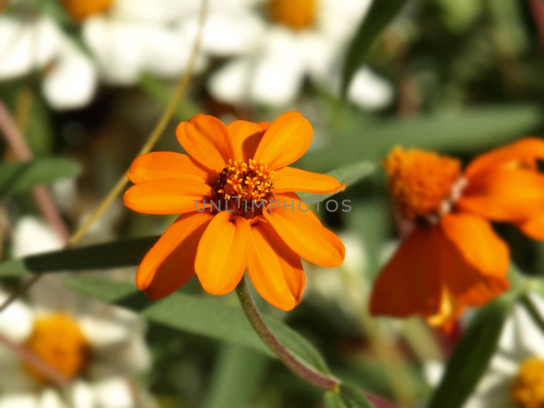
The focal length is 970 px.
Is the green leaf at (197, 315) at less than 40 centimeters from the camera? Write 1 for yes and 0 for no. 1
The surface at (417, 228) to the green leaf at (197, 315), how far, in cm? 5.4 centimeters
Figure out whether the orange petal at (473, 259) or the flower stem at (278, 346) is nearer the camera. the flower stem
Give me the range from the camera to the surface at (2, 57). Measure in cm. 24.6 centimeters
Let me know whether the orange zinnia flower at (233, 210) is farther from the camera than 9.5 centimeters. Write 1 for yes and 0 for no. 1
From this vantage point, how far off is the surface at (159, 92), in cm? 25.4 centimeters
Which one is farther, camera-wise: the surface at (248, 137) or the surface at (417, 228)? the surface at (417, 228)
